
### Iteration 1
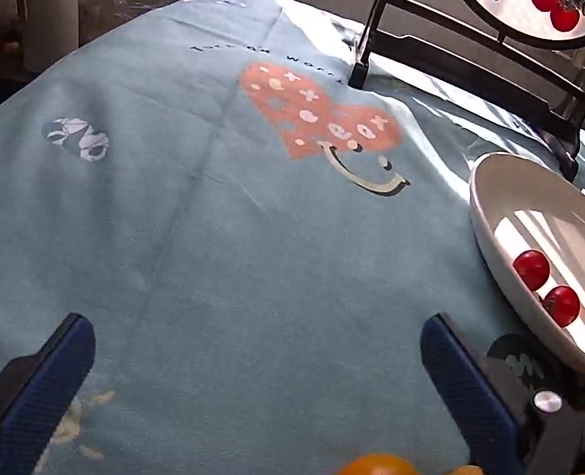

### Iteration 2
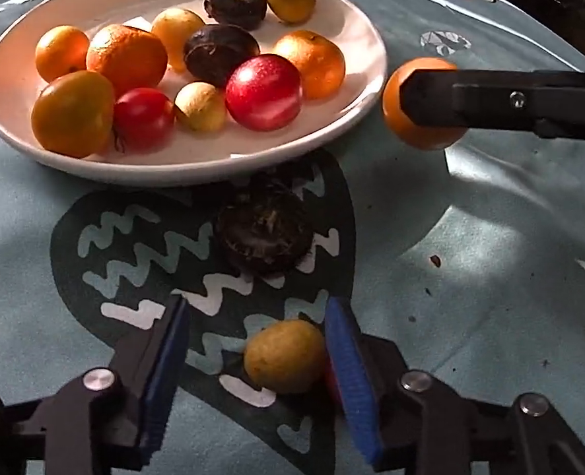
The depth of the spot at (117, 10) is 26.7 cm.
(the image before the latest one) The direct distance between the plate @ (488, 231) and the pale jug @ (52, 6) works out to 89.3 cm.
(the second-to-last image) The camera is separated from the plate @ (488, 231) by 25.3 cm.
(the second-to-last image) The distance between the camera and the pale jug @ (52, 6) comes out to 64.8 cm.
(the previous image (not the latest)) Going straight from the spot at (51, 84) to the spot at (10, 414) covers 28.1 cm.
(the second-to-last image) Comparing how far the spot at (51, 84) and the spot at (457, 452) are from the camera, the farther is the spot at (51, 84).
